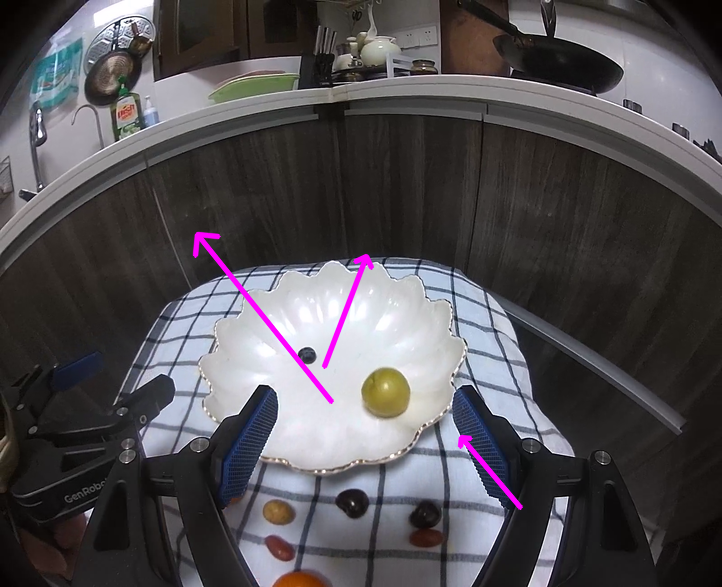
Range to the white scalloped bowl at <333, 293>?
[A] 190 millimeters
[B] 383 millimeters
[B]
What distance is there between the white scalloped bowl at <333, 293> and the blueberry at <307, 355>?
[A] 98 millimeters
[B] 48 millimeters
[A]
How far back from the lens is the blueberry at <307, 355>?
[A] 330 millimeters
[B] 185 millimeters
[A]
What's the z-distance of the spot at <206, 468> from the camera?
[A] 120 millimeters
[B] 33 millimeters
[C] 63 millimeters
[C]
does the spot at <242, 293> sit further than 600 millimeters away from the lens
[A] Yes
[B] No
[B]
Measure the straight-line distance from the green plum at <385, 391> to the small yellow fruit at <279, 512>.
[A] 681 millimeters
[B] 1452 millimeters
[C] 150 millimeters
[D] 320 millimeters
[C]
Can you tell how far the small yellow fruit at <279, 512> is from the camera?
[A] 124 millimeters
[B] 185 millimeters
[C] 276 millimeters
[B]
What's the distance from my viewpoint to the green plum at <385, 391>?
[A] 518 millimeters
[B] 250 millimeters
[B]
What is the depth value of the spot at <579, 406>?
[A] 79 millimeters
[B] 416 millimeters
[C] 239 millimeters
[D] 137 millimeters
[B]
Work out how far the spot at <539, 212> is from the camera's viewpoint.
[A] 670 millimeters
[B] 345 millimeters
[B]
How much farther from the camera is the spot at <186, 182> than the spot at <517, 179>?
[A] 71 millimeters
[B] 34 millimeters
[A]
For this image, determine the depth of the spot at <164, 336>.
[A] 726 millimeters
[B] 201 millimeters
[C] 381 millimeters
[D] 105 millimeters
[C]
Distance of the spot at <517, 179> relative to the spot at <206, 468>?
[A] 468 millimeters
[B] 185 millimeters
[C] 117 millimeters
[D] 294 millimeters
[A]
